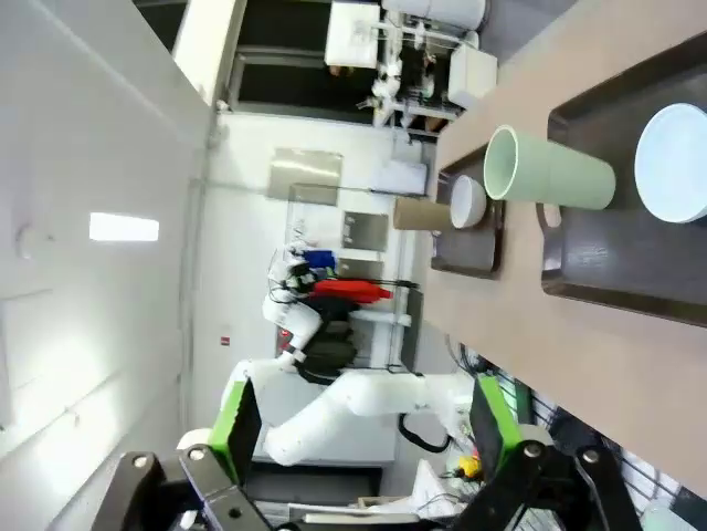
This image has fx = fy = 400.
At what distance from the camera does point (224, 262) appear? 182.7 in
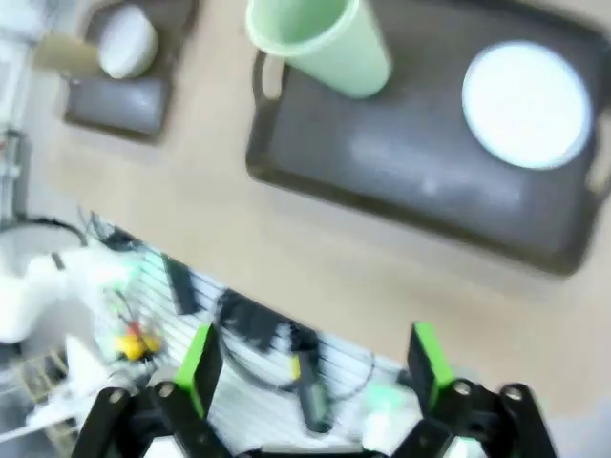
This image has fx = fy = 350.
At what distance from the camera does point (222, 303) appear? 25.7 in
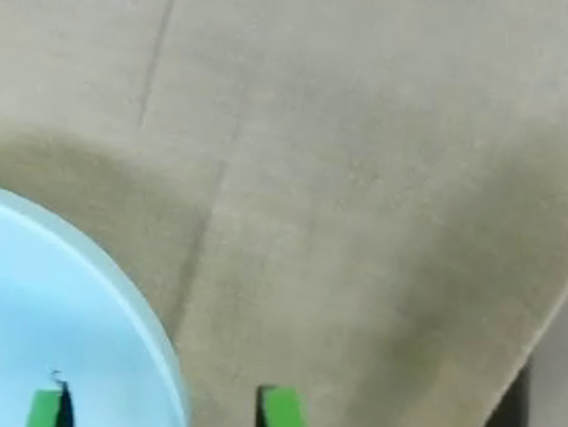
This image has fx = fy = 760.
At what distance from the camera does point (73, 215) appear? 7.2 in
